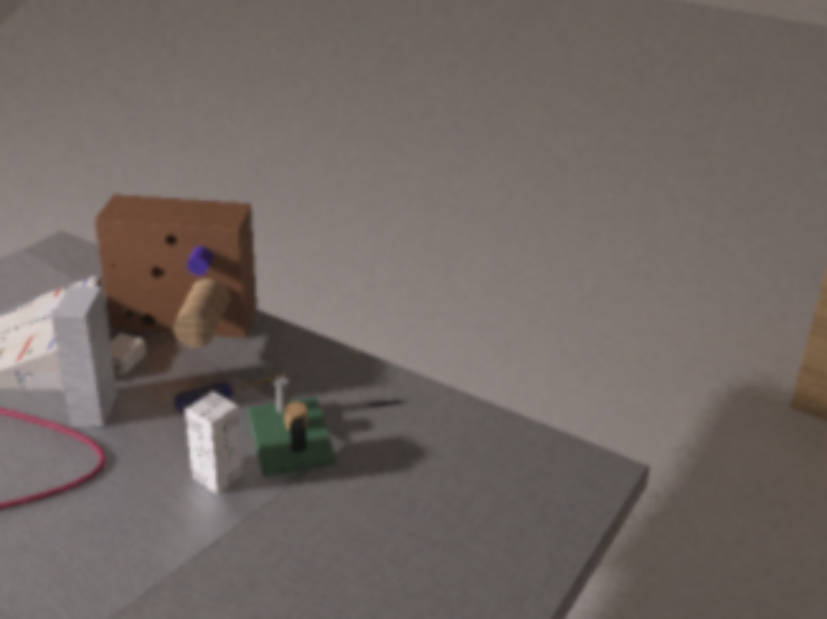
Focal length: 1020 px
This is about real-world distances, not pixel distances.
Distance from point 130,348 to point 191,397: 10.6 cm
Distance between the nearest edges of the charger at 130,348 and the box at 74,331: 1.4 cm
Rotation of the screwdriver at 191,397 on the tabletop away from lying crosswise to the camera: 26°
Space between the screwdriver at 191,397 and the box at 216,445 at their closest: 7.6 cm
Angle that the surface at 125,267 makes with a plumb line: 0°
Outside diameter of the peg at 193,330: 4.2 cm
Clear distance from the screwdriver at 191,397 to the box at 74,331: 6.3 cm
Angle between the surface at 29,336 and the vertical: 67°
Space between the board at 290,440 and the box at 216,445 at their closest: 1.7 cm
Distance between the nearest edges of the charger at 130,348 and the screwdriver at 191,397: 7.8 cm
